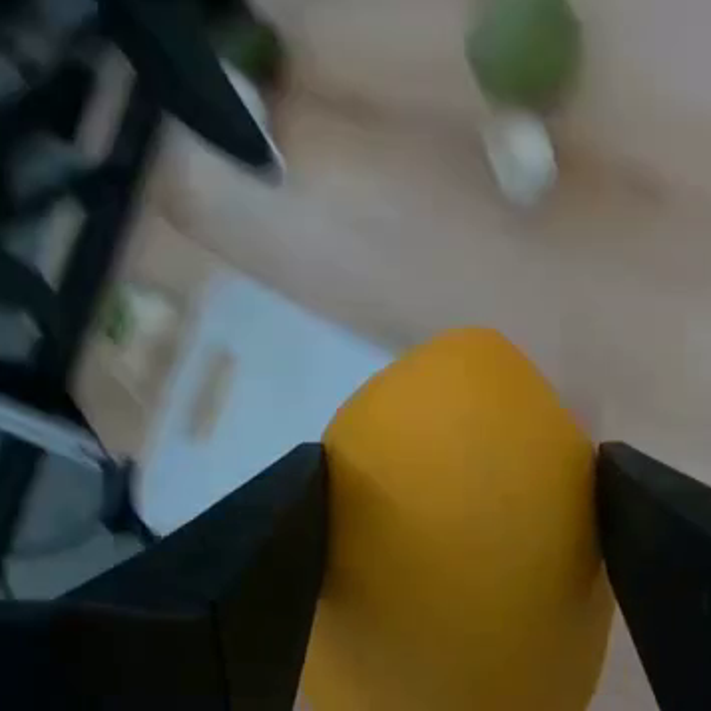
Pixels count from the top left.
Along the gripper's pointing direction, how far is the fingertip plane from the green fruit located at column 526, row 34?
8.6 inches

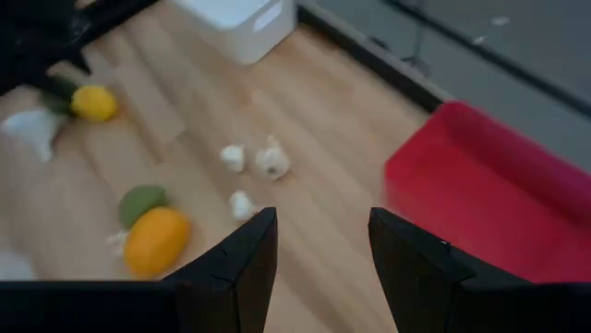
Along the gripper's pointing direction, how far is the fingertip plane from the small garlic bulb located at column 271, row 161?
9.1 inches

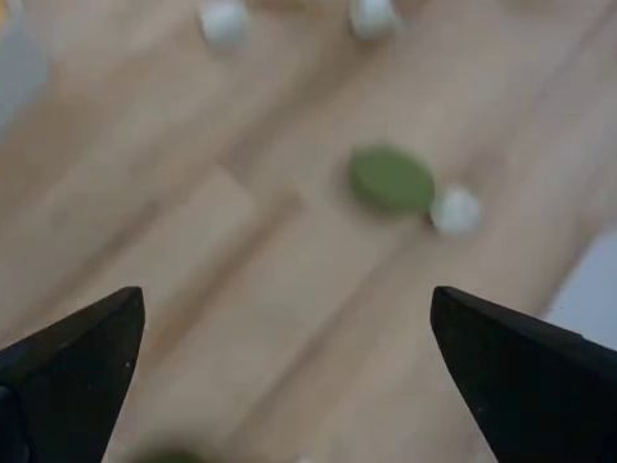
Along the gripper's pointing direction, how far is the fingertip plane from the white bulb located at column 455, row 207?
7.4 inches

